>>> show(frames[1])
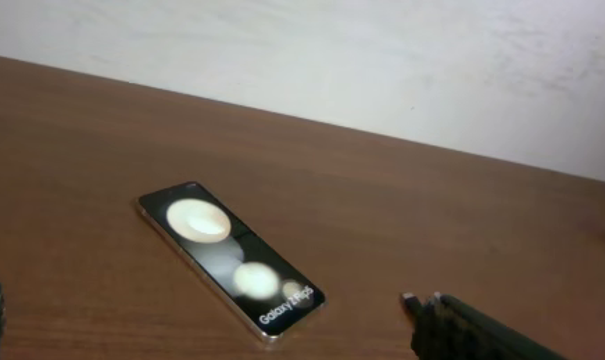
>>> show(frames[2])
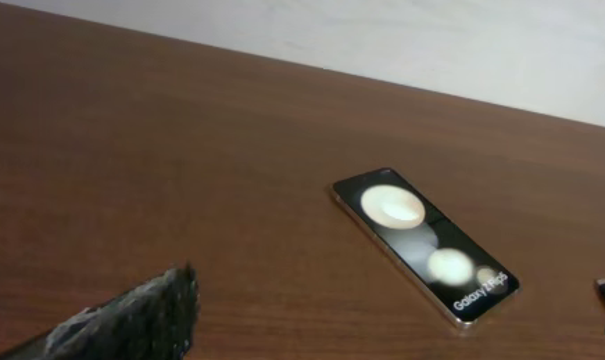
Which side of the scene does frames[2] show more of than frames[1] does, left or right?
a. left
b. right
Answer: a.
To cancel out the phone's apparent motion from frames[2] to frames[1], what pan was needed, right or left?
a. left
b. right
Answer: a.
